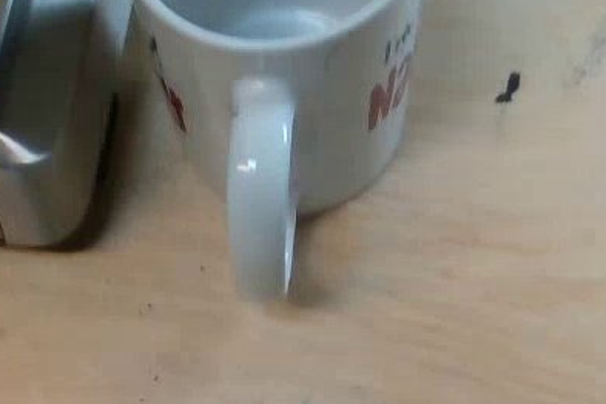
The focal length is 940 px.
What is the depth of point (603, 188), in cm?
31.6
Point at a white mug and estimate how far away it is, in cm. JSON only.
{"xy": [272, 56], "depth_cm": 23.3}
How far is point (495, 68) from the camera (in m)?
0.333
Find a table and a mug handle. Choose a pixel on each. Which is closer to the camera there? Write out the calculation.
Table: pixel (195, 395), depth ~ 30.7 cm
Mug handle: pixel (261, 195), depth ~ 24.0 cm
Compare the depths: 24.0 < 30.7
Closer: mug handle
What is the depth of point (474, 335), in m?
0.304
